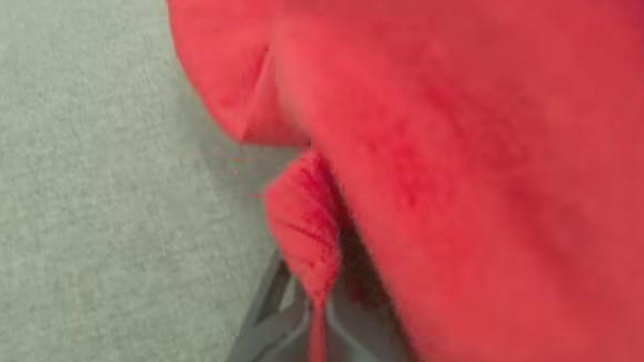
1. Looking at this photo, what's the depth of the spot at (67, 46) in centimeters? Roughly is fine. Leave out the unit.
22
2. Looking at this photo, what's the depth of the spot at (238, 226) in centimeters? Roughly is fine. Leave out the unit.
15
3. Looking at this photo, what's the depth of the spot at (72, 256) in centimeters? Roughly is fine. Leave out the unit.
14
4. Looking at this photo, what's the depth of the spot at (245, 156) in centimeters? Roughly is fine. Leave out the unit.
17
5. Looking at this photo, what's the depth of the spot at (123, 245) in centimeters? Roughly is fine. Leave out the unit.
15
6. Looking at this photo, what's the depth of the spot at (212, 350) in centimeters? Roughly is fine. Leave out the unit.
13
